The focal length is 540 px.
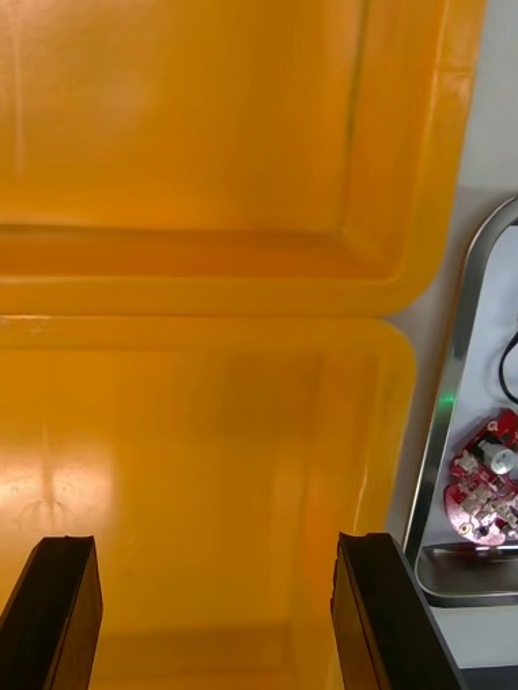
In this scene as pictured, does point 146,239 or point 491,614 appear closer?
point 146,239

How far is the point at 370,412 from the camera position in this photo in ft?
0.782

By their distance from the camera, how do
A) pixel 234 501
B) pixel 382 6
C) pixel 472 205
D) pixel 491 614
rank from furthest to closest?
pixel 491 614, pixel 234 501, pixel 472 205, pixel 382 6

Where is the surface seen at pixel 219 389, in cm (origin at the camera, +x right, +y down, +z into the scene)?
(-2.2, 2.4, 29.3)

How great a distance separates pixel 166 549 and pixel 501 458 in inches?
7.90

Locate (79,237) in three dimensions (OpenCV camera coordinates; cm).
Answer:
(-8.4, -5.0, 24.1)

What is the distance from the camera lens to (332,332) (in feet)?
0.713

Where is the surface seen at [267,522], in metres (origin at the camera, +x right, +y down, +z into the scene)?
(0.004, 0.107, 0.334)

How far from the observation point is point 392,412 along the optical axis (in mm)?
238

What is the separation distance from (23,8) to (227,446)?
237 mm

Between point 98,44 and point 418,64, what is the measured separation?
0.133 metres

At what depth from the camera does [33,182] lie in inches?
9.19

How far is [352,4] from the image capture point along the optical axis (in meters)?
0.228

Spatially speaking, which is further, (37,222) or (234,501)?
(234,501)

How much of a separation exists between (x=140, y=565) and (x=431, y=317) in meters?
0.226

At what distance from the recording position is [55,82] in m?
0.219

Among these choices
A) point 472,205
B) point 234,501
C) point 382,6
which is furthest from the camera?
point 234,501

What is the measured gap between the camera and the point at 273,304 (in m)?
0.209

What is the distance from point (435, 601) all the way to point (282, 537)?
0.335 ft

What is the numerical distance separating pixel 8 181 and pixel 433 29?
7.32 inches

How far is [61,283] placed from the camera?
0.191m

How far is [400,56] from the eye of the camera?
0.674 ft
